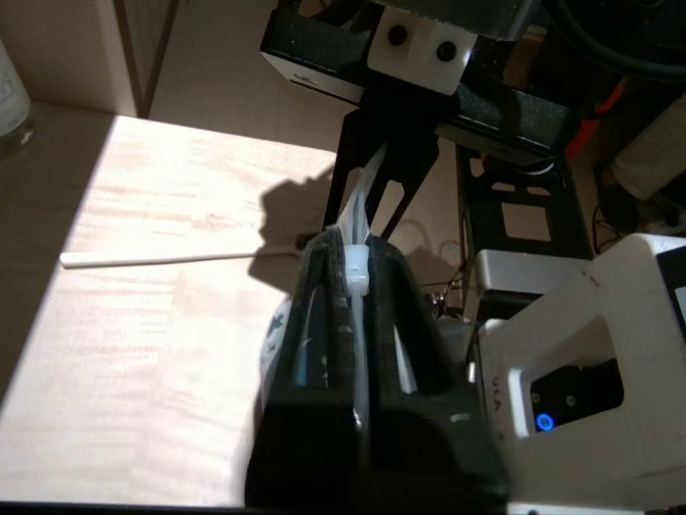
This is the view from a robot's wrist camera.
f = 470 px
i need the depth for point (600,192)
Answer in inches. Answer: 59.7 inches
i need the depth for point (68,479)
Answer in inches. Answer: 9.3 inches
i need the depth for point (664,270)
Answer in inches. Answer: 11.0 inches
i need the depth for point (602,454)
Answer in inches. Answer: 12.2 inches
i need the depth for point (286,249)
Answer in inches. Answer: 13.0 inches
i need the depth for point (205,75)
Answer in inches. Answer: 59.4 inches
